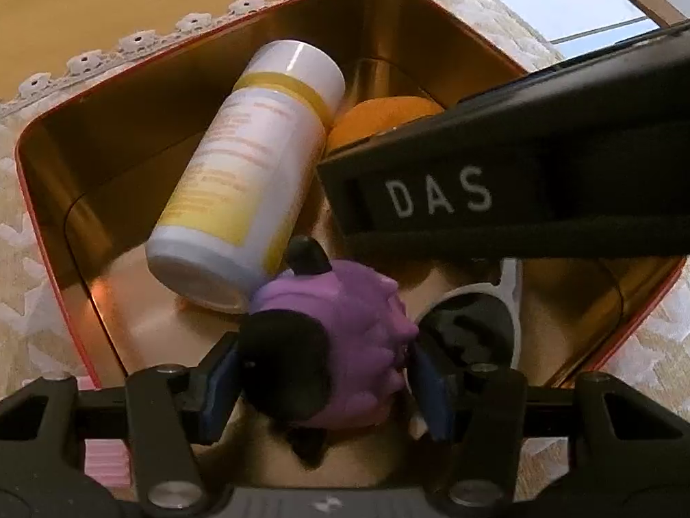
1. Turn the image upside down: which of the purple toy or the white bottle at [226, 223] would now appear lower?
the white bottle
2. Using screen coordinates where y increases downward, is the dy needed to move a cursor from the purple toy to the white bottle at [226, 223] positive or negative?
negative
